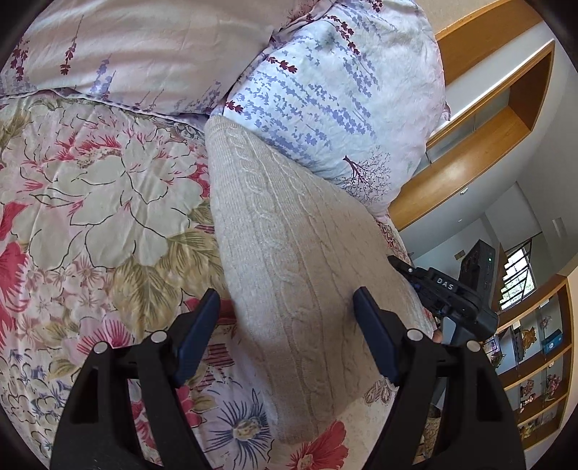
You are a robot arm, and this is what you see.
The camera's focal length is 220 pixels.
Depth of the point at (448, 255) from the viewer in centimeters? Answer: about 390.4 cm
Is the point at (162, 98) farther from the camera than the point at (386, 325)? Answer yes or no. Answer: yes
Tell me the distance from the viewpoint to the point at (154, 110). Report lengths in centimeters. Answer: about 15.0 cm
